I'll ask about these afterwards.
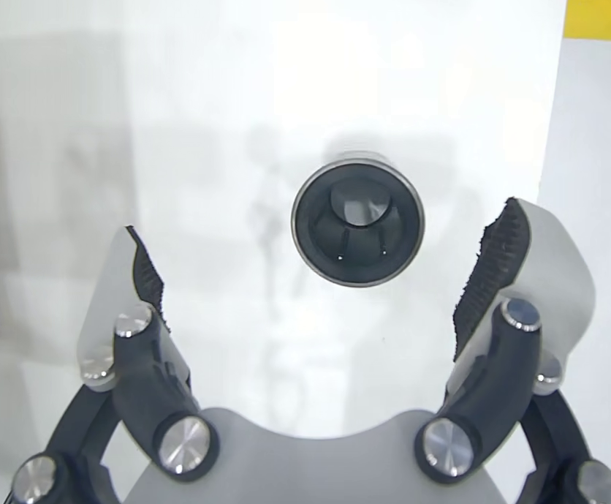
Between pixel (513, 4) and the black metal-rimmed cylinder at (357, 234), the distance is 14 cm.
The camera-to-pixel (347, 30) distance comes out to 17 cm.
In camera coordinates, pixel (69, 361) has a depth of 28 cm.
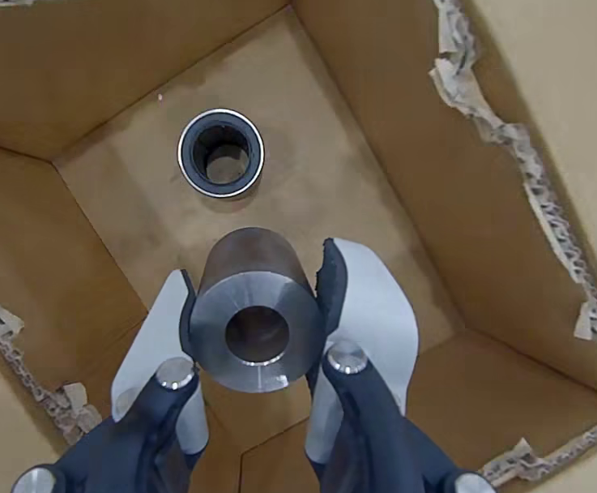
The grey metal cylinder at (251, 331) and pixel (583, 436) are 17 cm apart.
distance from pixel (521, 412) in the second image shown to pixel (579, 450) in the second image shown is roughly 4 cm
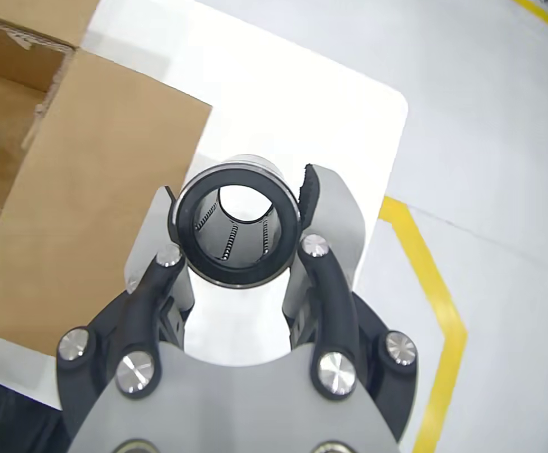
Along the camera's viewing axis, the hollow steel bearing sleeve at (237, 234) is 12 cm out.
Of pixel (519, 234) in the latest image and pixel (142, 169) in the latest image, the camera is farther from pixel (519, 234) in the latest image.
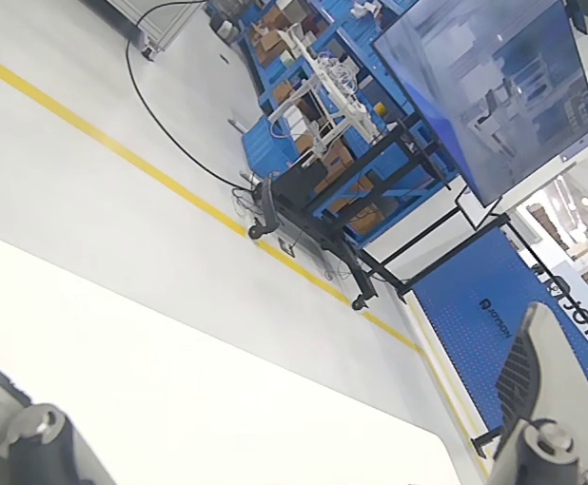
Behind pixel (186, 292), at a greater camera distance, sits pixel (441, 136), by 72 cm.
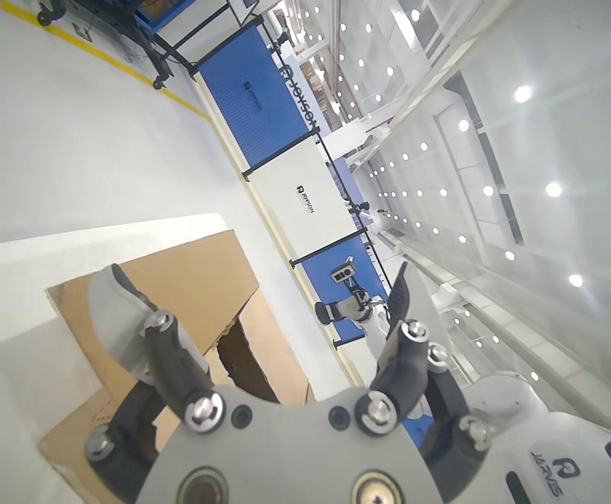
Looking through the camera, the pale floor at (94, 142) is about 114 cm away.
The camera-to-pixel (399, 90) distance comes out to 514 cm.
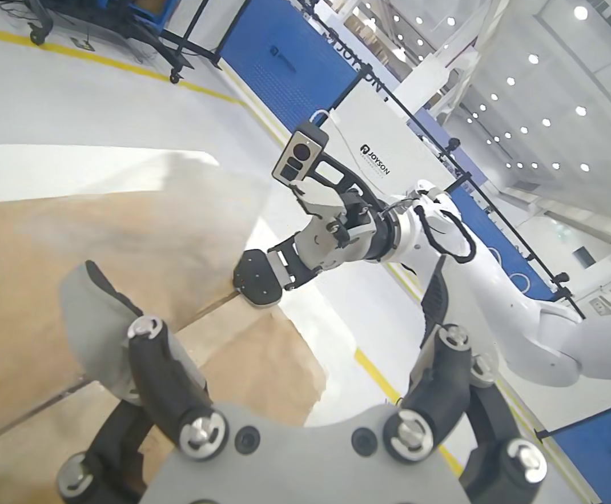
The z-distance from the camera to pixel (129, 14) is 189 cm.
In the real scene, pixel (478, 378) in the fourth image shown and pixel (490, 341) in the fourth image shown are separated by 30 cm, point to point.
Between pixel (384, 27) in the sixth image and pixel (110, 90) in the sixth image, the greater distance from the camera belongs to pixel (384, 27) in the sixth image.
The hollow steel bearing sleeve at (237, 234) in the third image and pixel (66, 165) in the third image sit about 16 cm from each other.
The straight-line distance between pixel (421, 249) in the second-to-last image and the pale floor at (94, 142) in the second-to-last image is 781 cm.
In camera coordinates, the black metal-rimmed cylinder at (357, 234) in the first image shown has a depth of 14 cm.
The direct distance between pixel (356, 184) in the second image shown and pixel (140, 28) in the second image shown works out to 18 cm.
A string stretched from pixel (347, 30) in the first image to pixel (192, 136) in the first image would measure 11 cm.
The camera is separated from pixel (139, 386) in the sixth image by 7 cm.
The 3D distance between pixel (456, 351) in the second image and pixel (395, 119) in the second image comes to 18 cm.
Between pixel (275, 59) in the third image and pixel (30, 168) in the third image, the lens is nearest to pixel (30, 168) in the third image.
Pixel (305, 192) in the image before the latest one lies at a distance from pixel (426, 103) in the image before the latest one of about 431 cm.
